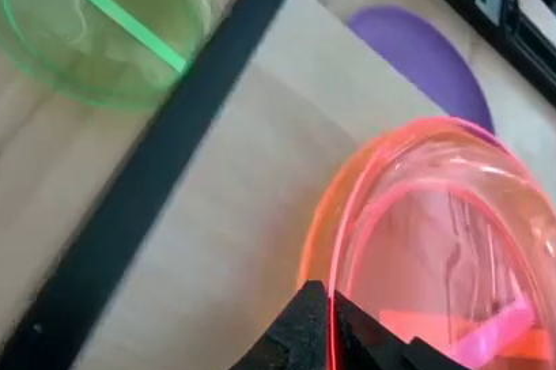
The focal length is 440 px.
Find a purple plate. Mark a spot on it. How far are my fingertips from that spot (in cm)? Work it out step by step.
Where the fingertips would meet: pixel (320, 295), depth ≈ 10.9 cm
Purple plate: pixel (401, 36), depth ≈ 41.4 cm
Forward = object depth − fingertip depth = 41.4 − 10.9 = 30.5 cm
Right of the fingertips ≈ 10.7 cm
Down from the fingertips ≈ -19.4 cm
Distance = √(forward² + right² + down²) = √(30.5² + 10.7² + (-19.4)²) = 37.7 cm
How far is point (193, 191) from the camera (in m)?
0.12
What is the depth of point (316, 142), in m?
0.14
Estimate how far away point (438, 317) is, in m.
0.15
